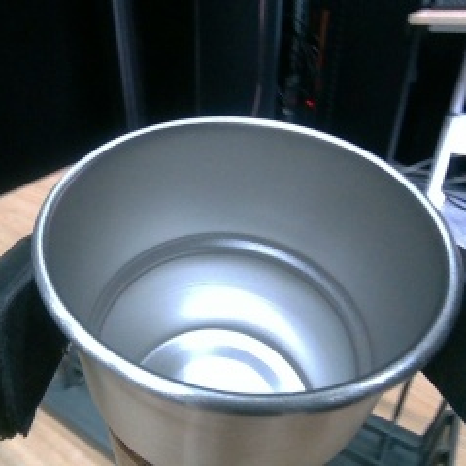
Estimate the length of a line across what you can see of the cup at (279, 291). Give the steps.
Physical size ≈ 6.5 cm
Endpoints: (41, 291), (461, 291)
Size in the image = 461 − 41 = 420 px
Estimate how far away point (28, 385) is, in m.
0.073
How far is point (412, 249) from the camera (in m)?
0.083
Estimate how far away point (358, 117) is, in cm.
178.5
